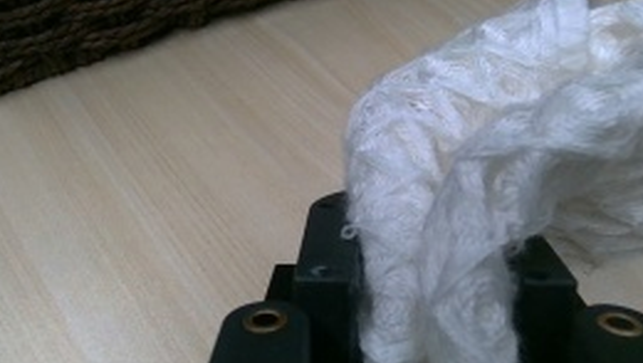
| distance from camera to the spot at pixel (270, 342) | 6.6 centimeters |
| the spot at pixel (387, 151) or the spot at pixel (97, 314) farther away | The spot at pixel (97, 314) |
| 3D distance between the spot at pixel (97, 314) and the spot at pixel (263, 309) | 10.7 centimeters |
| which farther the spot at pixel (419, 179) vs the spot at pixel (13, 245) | The spot at pixel (13, 245) |
